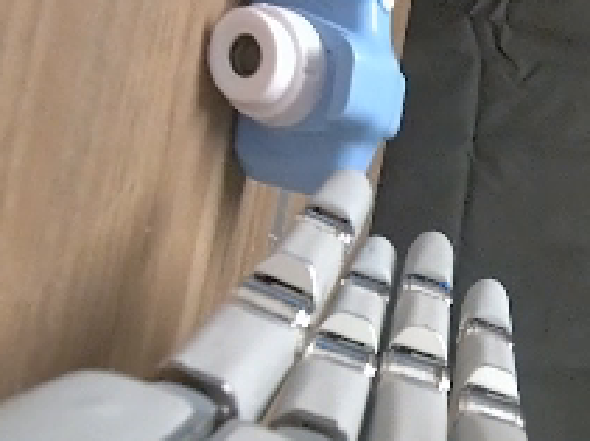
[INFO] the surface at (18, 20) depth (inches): 6
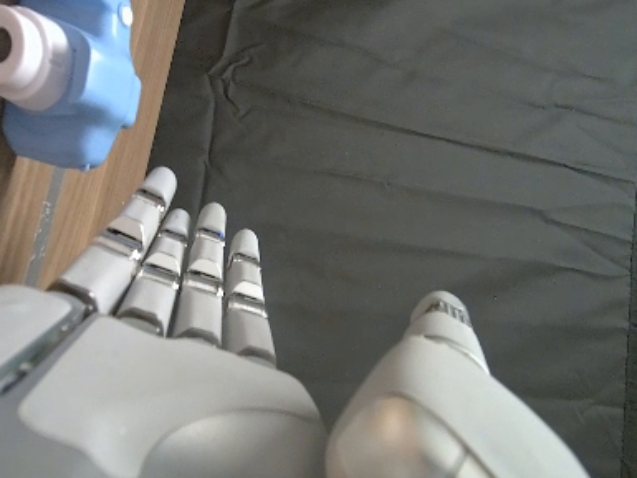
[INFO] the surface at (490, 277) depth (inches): 30
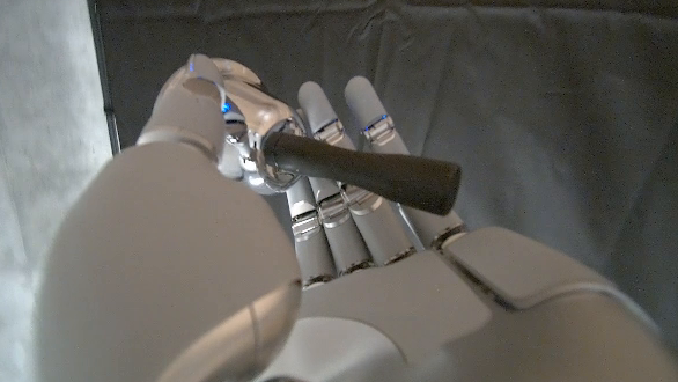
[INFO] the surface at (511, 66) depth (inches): 16
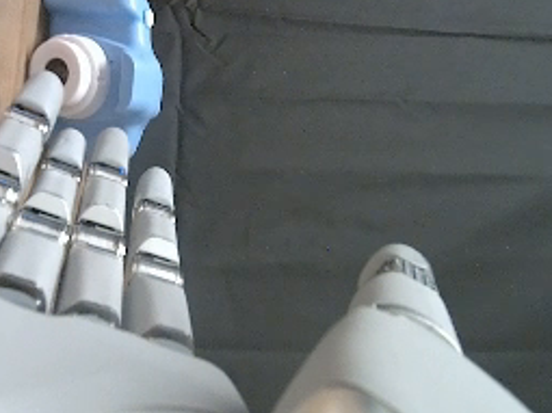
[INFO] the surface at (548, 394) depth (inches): 31
